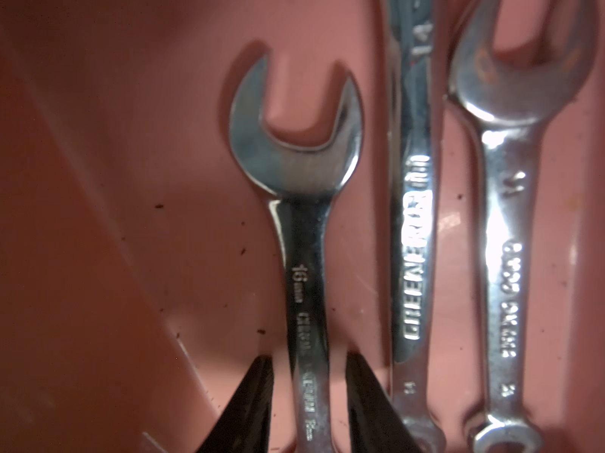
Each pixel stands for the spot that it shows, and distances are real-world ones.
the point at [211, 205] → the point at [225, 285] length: 1.0 inches
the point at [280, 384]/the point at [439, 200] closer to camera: the point at [439, 200]
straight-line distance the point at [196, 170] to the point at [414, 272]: 2.5 inches
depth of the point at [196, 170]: 2.6 inches
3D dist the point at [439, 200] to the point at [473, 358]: 2.2 inches
